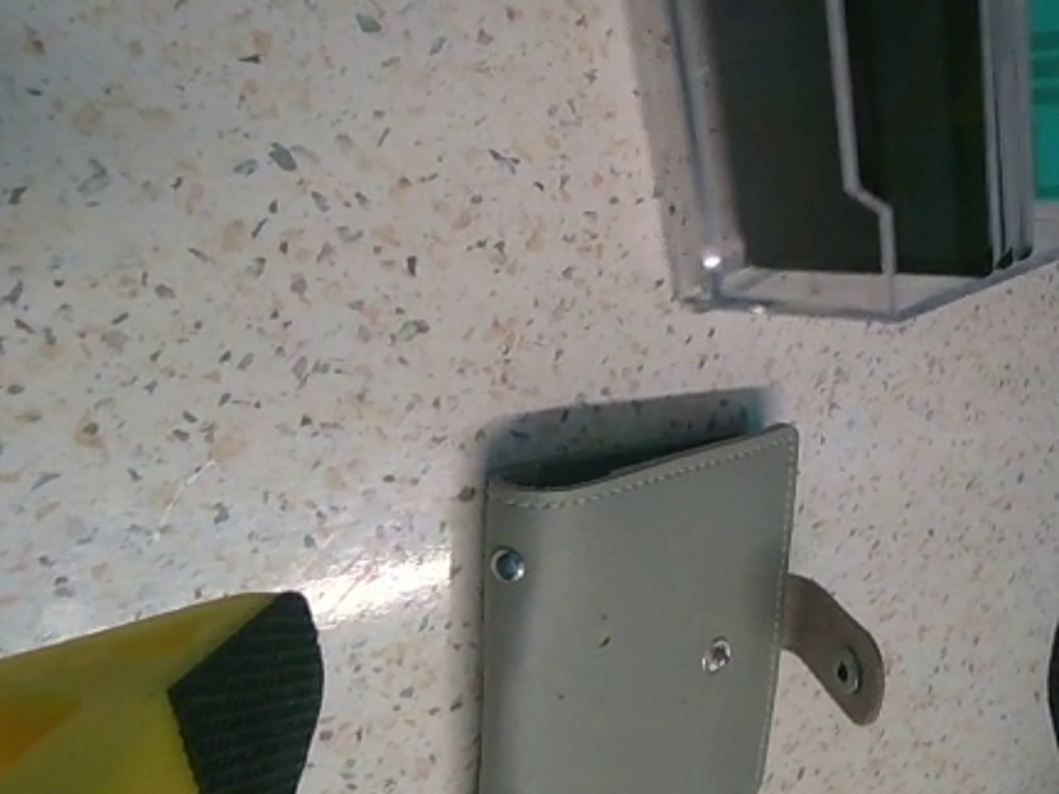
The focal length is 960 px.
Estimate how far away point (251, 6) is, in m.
0.15
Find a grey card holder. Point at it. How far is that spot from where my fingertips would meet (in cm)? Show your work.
Where the fingertips would meet: at (683, 645), depth ≈ 9.3 cm
Grey card holder: at (625, 667), depth ≈ 20.4 cm
Ahead = object depth - fingertip depth = 20.4 - 9.3 = 11.1 cm
Right of the fingertips ≈ -1.1 cm
Down from the fingertips ≈ 4.6 cm
Distance = sqrt(ahead^2 + right^2 + down^2) = sqrt(11.1^2 + (-1.1)^2 + 4.6^2) = 12.1 cm
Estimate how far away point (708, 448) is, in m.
0.21
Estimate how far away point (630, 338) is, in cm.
20.7
